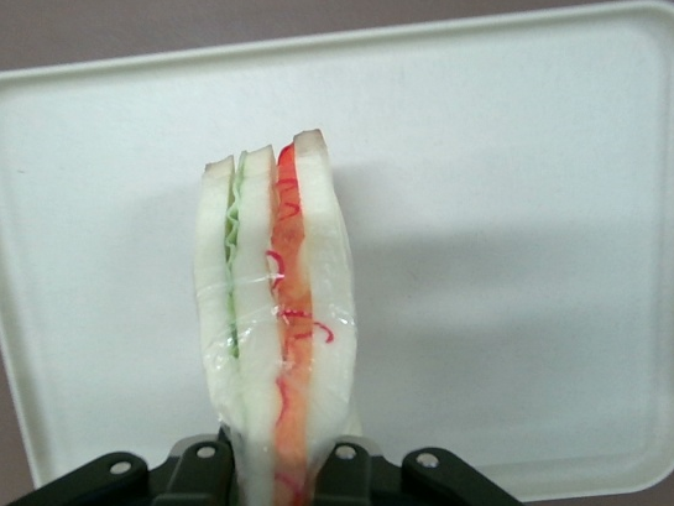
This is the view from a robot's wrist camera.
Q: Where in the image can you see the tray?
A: <562, 105>
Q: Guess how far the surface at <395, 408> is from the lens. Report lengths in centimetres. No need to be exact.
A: I'd say 28 centimeters.
